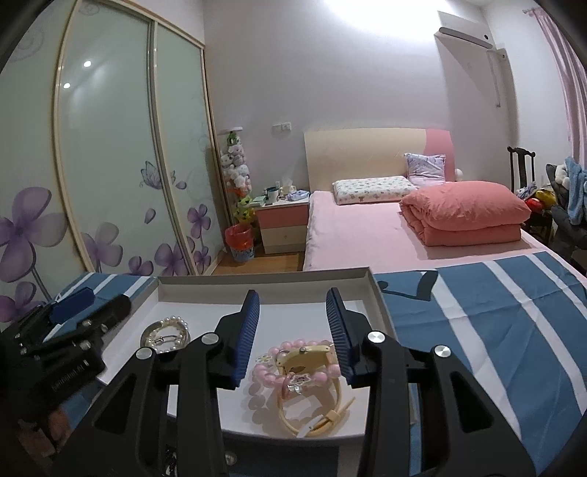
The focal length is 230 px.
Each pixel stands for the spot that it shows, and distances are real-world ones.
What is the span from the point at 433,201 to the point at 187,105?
191.3cm

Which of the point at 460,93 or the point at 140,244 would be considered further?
the point at 460,93

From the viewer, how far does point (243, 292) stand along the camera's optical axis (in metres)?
0.300

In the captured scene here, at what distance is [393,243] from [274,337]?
94.7 centimetres

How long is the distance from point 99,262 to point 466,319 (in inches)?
50.26

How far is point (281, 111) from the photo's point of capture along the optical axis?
186.2 centimetres

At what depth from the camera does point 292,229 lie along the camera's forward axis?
1912mm

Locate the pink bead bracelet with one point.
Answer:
[268,372]

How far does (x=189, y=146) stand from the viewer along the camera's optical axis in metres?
1.607

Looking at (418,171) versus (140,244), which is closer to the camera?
(140,244)

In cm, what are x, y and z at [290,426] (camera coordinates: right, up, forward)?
(-0.2, -12.9, 11.6)

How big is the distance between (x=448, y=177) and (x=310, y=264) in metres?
1.752

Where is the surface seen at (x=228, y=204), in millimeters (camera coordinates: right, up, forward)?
(-652, 334, 2191)

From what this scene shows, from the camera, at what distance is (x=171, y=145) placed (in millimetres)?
1370

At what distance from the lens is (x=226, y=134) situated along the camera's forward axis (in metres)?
1.913

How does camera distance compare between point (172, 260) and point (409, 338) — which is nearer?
point (409, 338)

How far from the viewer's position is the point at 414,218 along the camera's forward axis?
114.2cm

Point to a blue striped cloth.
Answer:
(495,312)

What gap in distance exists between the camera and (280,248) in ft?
6.568
